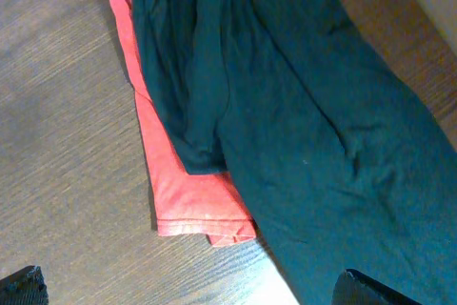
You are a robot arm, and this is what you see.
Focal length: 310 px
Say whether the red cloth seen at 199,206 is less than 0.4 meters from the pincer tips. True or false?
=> true
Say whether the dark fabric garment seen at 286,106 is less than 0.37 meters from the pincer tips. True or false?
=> true
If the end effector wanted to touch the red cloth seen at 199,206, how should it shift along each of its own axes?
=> right: 0.008 meters, down: 0.085 meters, forward: 0.186 meters
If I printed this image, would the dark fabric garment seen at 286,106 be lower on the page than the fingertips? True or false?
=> false
